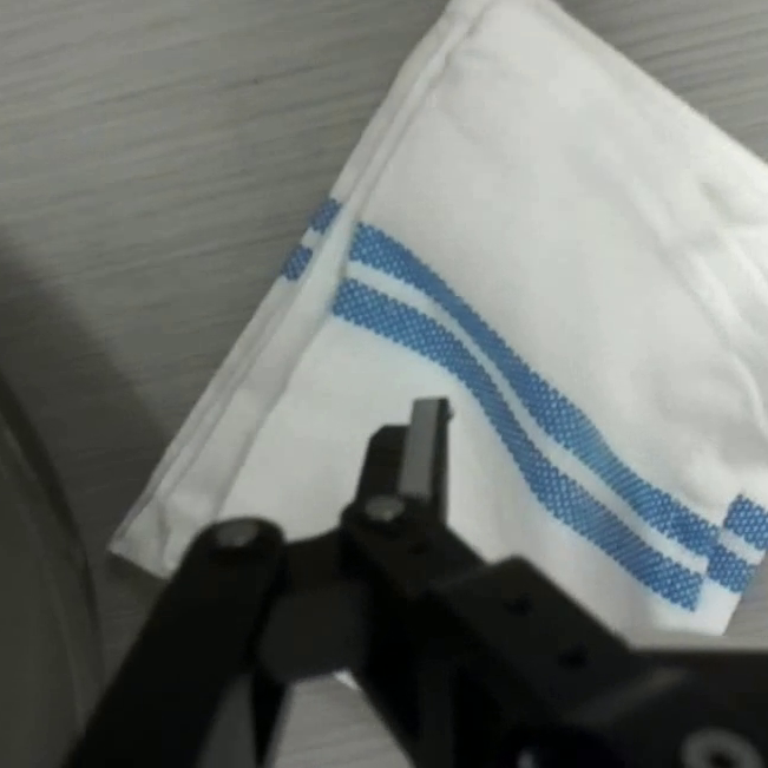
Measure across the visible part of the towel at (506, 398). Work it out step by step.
Real size: about 15.0 cm
Edges: (295, 249), (753, 572)
Size in the image = sqrt((753 - 295)^2 + (572 - 249)^2) = 560 px
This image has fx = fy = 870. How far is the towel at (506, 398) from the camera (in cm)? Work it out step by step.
Distance from the camera = focal length * real size / size in the image = 870 * 15.0 / 560 = 23.3 cm
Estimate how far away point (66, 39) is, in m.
0.215
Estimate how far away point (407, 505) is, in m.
0.120
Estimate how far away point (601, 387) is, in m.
0.226
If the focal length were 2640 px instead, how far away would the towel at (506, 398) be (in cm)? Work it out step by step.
Distance from the camera = focal length * real size / size in the image = 2640 * 15.0 / 560 = 70.7 cm
